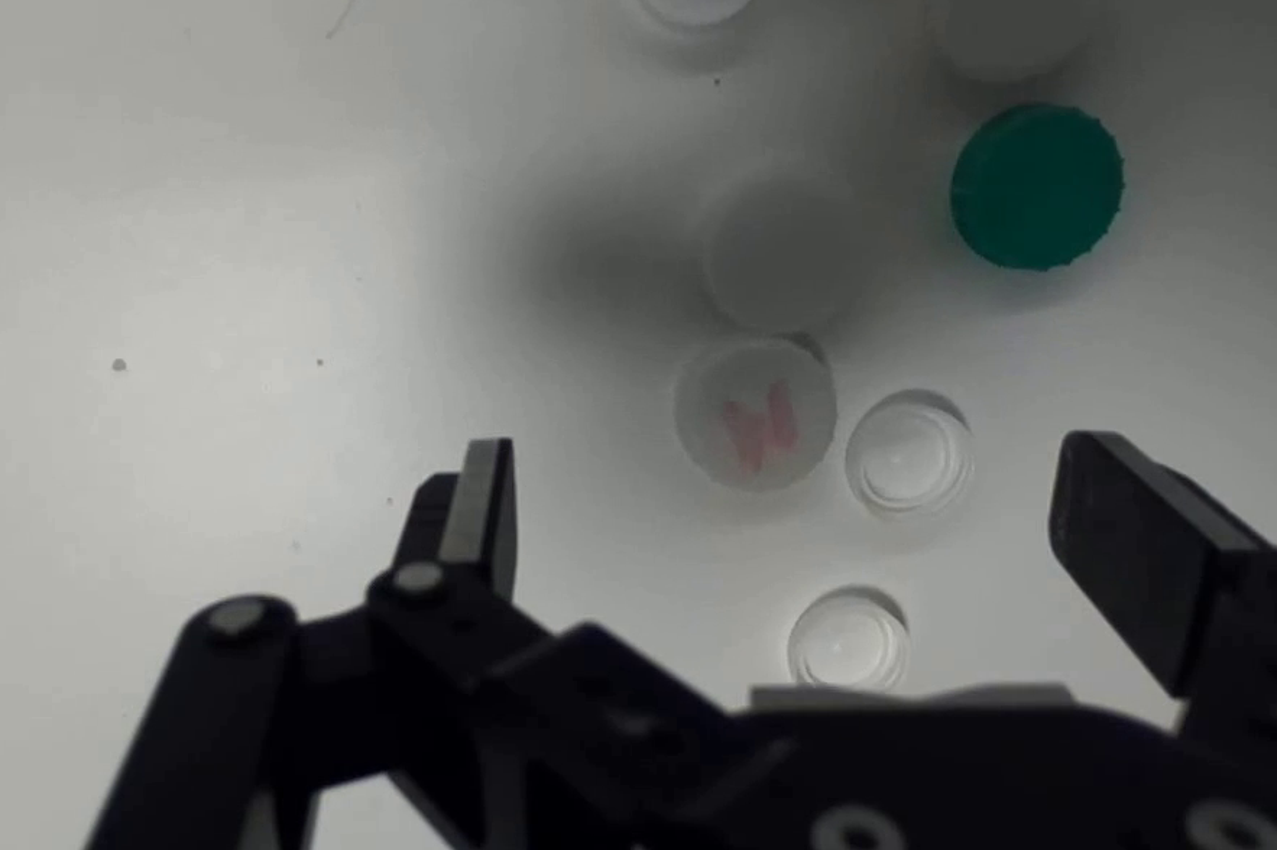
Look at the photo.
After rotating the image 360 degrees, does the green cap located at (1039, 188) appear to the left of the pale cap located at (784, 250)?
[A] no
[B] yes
A
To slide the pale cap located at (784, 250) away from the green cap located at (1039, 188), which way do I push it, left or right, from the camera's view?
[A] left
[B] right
A
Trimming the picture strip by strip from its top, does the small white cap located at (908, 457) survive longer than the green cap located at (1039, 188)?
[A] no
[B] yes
B
